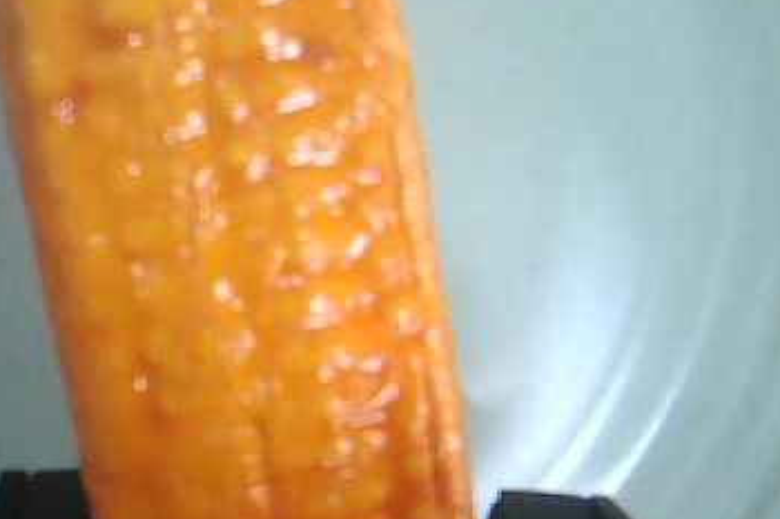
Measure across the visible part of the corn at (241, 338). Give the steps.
Actual size ≈ 3.2 cm
Edges: (66, 375), (441, 298)
Size in pixels = √((441 - 66)² + (375 - 298)²) = 383 px
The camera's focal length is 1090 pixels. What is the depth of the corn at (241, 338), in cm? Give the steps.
Distance = focal length · actual size / size in pixels = 1090 · 3.2 / 383 = 9.1 cm
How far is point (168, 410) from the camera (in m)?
0.087
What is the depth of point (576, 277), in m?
0.146
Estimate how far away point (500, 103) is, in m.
0.142
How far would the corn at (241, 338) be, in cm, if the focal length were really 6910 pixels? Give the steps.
Distance = focal length · actual size / size in pixels = 6910 · 3.2 / 383 = 57.7 cm
